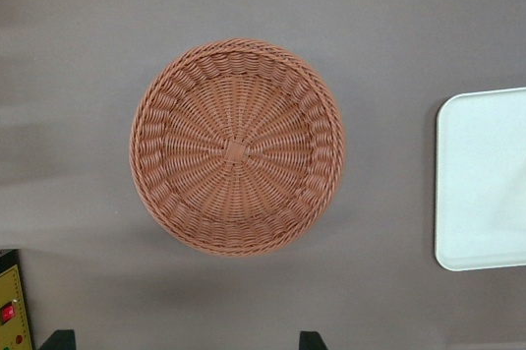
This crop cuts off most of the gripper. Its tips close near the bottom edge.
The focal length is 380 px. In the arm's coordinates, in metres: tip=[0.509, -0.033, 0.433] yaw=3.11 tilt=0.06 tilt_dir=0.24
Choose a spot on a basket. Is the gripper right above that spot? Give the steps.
Basket: at (236, 148)
Going straight down, the gripper lands at: (224, 198)
Error right in the picture ≈ 0.019 m
Error up in the picture ≈ 0.075 m
Picture right, in the arm's axes = (cos(yaw), sin(yaw)) = (cos(3.11), sin(3.11)) = (-1.000, 0.032)
Picture up, in the arm's axes = (-sin(yaw), cos(yaw)) = (-0.032, -1.000)
Move = error right * picture right + error up * picture up = 0.019 * (-1.000, 0.032) + 0.075 * (-0.032, -1.000) = (-0.021, -0.074) m
New position = tip + move = (0.509, -0.033) + (-0.021, -0.074) = (0.488, -0.107) m
Length of the move = sqrt((-0.021)^2 + (-0.074)^2) = 0.077 m
Lined up (within 0.02 m)? 0.077 >= 0.02, so no
